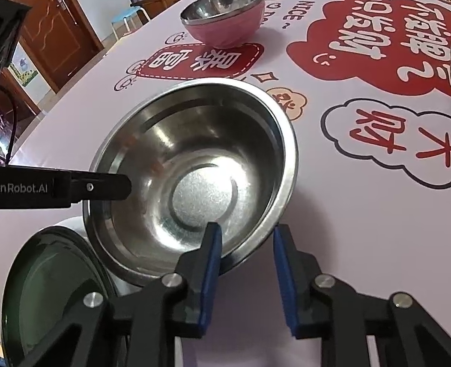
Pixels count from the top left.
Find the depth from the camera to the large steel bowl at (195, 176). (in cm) around 20.9 cm
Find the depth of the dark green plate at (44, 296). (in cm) around 17.1 cm
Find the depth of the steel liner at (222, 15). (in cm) around 27.2 cm
